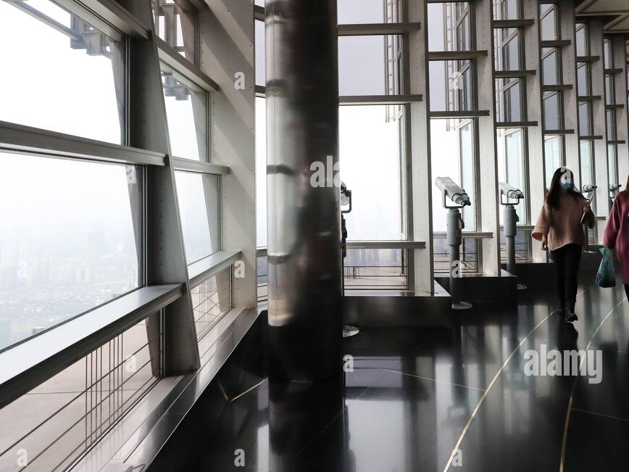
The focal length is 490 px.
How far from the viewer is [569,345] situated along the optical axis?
150 inches

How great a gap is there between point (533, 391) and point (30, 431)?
2633 mm

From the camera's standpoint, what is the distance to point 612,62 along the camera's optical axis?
10.6m

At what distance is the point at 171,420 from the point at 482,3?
6.16 meters

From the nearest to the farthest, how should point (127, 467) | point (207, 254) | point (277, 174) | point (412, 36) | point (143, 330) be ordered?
1. point (127, 467)
2. point (143, 330)
3. point (277, 174)
4. point (207, 254)
5. point (412, 36)

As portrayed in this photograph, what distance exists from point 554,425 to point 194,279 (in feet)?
7.17

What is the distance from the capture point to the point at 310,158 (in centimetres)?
331

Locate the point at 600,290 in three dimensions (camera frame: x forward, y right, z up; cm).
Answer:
(609, 370, -70)

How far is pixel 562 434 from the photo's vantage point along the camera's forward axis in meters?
2.40

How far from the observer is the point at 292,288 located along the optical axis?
337 cm

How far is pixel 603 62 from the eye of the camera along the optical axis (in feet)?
31.0

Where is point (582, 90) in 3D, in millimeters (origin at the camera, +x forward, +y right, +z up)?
(9492, 5530, 2986)

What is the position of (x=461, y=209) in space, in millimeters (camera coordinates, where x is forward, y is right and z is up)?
(6271, 1948, 349)

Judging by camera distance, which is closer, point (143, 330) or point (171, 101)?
point (143, 330)

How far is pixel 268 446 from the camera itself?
2479mm

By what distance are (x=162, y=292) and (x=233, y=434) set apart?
83 centimetres

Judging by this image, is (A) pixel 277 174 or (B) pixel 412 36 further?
(B) pixel 412 36

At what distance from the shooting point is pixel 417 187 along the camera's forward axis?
17.2 ft

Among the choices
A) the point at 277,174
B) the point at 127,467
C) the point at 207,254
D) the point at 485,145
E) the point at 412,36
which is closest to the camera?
the point at 127,467

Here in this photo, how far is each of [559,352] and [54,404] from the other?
3327 millimetres

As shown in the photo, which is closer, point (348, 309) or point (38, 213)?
point (38, 213)

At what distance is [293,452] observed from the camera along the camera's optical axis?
240 cm

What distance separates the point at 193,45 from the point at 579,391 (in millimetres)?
3962
